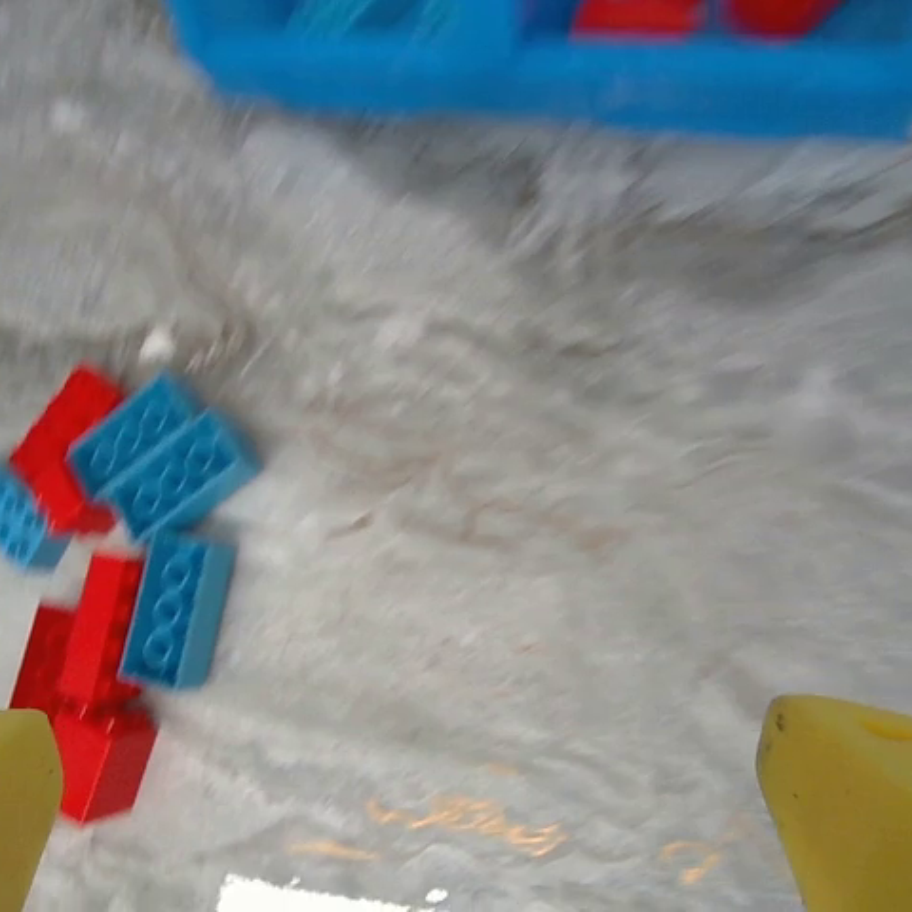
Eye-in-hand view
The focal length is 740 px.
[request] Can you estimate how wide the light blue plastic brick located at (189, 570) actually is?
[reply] Roughly 3.8 cm
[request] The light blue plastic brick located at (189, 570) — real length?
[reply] Roughly 6.4 cm
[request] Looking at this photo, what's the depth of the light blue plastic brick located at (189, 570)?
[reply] Roughly 32.4 cm
